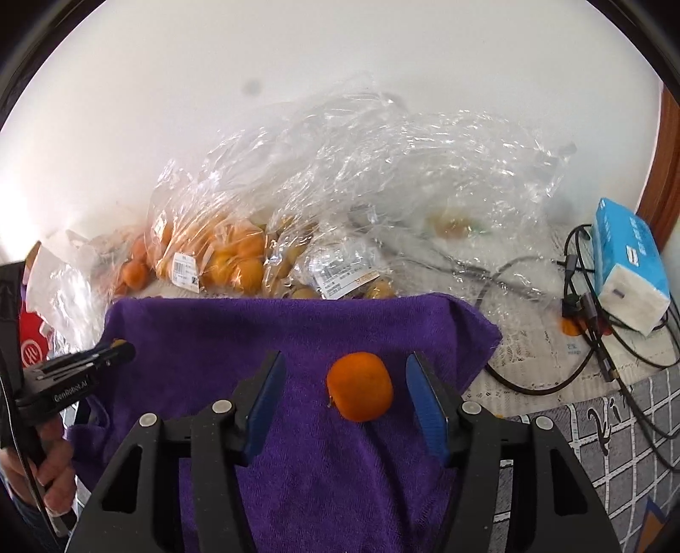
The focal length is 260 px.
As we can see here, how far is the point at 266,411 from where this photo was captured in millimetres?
82

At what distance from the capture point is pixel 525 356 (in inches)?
6.24

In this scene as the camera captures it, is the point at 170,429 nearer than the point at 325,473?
Yes

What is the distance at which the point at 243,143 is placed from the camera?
21.3cm

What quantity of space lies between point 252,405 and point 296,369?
0.11 metres

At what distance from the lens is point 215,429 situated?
2.44 inches

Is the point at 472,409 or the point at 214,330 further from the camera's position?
the point at 214,330

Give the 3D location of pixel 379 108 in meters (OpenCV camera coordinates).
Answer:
(0.030, -0.155, 0.185)

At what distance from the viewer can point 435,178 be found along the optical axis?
186mm

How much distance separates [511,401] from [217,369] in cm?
22.4

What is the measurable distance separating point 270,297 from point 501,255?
0.674 ft

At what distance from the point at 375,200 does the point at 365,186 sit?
0.01 meters

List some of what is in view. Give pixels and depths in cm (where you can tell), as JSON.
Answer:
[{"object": "blue tissue pack", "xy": [628, 272]}, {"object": "purple towel", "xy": [204, 340], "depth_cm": 20.4}, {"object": "orange mandarin", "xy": [360, 386], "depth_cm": 13.2}]

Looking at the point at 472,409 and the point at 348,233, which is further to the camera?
the point at 348,233

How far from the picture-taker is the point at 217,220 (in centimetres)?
25.3

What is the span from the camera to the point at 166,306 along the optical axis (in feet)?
0.67

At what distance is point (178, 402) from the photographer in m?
0.17

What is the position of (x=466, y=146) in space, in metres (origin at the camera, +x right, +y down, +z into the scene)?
(0.089, -0.105, 0.156)
